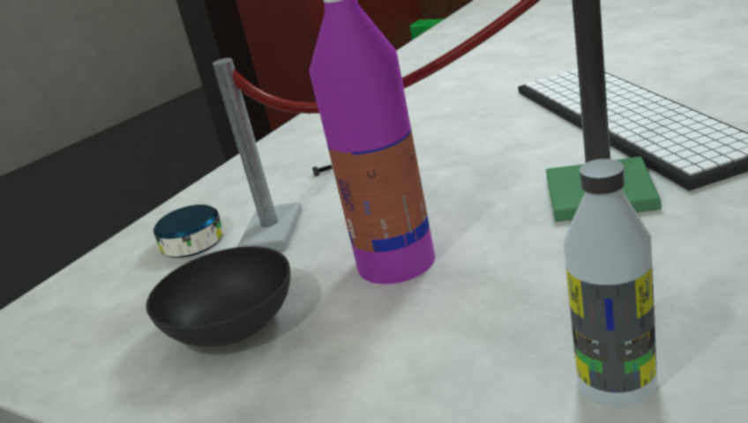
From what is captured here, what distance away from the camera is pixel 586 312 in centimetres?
58.2

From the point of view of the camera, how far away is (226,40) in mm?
2189

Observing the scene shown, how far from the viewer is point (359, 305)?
2.655 feet

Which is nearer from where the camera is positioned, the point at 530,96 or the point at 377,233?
the point at 377,233

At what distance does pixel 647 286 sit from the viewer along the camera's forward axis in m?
0.570

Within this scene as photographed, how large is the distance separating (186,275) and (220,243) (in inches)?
5.68

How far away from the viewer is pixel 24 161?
154.12 inches

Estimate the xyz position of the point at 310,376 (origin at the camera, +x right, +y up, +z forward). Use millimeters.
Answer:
(-59, -152, 720)

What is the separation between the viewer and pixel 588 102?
85.5 cm

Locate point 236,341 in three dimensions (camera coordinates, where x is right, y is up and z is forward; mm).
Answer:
(-135, -128, 772)

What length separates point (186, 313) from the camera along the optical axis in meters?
0.837

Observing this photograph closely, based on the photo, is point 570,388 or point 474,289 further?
point 474,289

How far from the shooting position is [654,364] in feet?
1.994

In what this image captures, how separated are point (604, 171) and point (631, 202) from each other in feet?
1.102

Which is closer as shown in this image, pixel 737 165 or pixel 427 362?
pixel 427 362

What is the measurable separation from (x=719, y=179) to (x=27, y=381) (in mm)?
779

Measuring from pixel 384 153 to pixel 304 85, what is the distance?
1.198 m
